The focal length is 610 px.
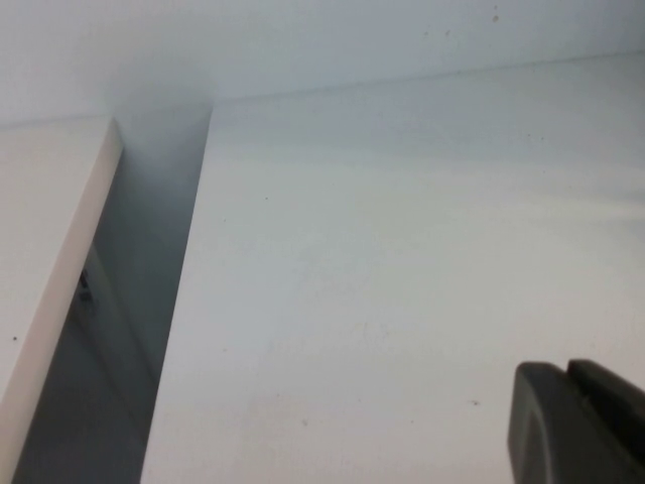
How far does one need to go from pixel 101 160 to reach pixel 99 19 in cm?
11.9

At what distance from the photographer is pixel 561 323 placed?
1.077ft

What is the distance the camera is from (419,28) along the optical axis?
1.799 feet

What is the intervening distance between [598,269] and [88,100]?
0.457 meters

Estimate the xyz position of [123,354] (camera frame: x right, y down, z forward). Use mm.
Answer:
(-209, 111, 654)

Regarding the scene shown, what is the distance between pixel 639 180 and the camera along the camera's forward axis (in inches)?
16.41

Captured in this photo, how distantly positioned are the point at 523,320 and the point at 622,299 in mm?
56

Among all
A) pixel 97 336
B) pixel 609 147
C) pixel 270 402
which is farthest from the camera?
pixel 97 336

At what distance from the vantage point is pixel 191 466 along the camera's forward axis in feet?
0.935

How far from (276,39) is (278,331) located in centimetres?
30.9

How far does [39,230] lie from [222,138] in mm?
165

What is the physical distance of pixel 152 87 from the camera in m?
0.564

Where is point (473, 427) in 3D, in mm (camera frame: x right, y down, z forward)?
(72, 82, 285)

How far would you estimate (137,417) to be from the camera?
2.339ft

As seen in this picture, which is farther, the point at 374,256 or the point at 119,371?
the point at 119,371

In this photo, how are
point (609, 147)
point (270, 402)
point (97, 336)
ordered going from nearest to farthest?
1. point (270, 402)
2. point (609, 147)
3. point (97, 336)

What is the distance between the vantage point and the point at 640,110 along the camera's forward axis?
48.8 cm

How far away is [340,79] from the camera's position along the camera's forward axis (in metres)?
0.572

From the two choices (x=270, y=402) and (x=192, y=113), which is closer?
(x=270, y=402)

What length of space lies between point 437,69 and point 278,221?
9.90 inches

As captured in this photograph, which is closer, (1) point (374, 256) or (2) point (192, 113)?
(1) point (374, 256)

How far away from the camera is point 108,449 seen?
752 mm

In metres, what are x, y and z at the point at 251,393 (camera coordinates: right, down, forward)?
(-0.035, 0.074, 0.313)
